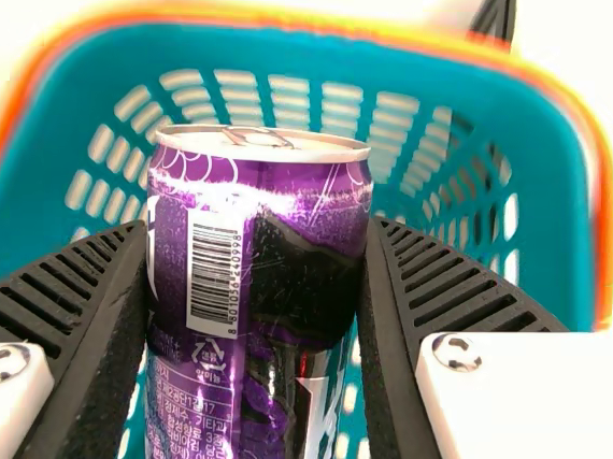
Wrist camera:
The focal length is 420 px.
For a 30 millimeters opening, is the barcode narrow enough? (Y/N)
Y

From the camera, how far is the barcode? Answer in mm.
Roughly 88 millimeters

